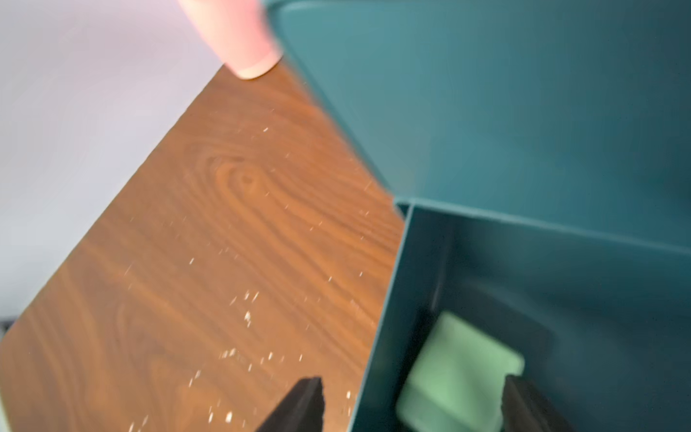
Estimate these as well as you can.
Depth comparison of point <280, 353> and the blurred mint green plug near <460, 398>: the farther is point <280, 353>.
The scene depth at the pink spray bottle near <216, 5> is 402mm.
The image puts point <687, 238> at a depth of 66mm.
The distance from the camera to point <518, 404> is 78mm.
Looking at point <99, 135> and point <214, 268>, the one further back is point <99, 135>.
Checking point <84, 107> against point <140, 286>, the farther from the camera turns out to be point <84, 107>.
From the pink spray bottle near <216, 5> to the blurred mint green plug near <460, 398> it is 447mm.
